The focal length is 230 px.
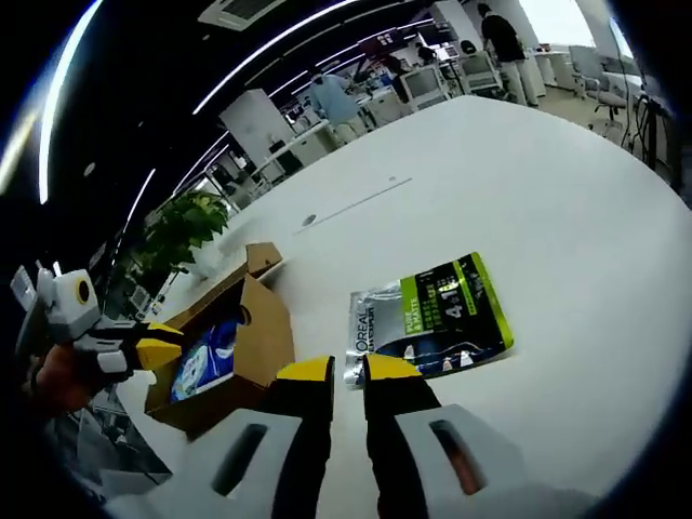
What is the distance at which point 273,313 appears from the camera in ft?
0.917

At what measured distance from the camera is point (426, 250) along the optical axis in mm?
271

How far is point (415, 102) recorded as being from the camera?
6.336 ft

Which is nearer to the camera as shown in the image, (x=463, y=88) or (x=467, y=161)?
(x=467, y=161)

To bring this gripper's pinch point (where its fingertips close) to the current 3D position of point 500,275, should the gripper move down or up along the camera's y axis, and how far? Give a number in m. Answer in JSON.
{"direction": "up", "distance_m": 0.036}

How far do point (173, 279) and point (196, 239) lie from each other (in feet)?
2.969

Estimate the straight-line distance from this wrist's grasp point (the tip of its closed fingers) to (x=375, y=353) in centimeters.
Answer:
9.1

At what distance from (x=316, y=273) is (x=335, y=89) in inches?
98.84

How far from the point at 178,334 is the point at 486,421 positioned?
29.8 cm

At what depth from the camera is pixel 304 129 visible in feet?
15.658

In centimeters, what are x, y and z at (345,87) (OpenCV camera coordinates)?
(-1.9, -191.5, 207.0)

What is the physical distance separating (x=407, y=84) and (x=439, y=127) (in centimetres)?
188.2

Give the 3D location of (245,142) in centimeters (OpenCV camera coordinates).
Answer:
(-251.0, -282.3, 475.9)

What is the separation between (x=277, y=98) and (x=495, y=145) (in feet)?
21.122

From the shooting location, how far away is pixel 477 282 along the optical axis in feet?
0.647

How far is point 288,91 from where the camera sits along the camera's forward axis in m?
4.803

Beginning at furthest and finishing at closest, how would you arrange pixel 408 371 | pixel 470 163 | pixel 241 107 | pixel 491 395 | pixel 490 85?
pixel 241 107, pixel 490 85, pixel 470 163, pixel 491 395, pixel 408 371

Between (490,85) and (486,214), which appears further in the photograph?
(490,85)

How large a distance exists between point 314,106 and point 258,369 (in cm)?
281.1

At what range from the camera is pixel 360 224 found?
0.395 m

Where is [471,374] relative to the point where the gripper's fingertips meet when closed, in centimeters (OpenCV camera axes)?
(9.0, 4.2, 1.9)

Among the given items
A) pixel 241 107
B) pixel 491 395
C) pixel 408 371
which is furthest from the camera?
pixel 241 107

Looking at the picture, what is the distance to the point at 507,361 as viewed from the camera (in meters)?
0.136

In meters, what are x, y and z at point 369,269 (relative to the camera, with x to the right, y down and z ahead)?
(0.030, 0.019, 0.303)

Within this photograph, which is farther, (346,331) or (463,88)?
(463,88)

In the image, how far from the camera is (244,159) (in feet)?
16.880

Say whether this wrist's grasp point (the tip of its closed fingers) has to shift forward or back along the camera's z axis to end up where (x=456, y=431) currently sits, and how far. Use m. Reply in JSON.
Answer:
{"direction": "back", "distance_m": 0.083}
